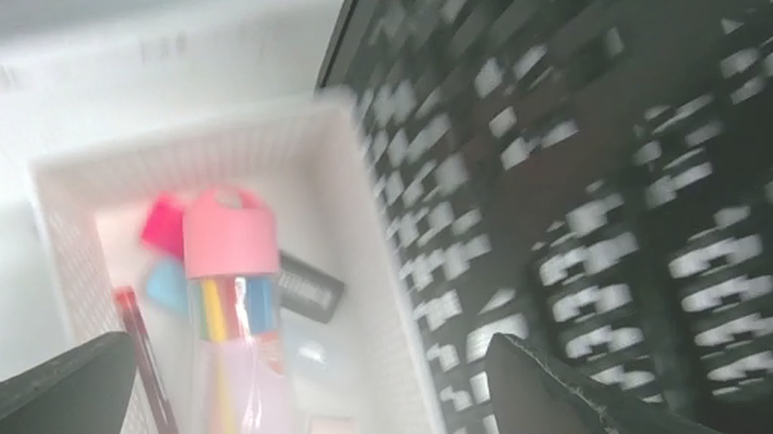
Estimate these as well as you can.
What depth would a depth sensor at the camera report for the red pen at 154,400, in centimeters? I'd say 29.2 centimeters.
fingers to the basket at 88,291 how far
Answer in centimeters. It measures 14.7 centimeters.
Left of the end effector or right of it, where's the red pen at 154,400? The answer is left.
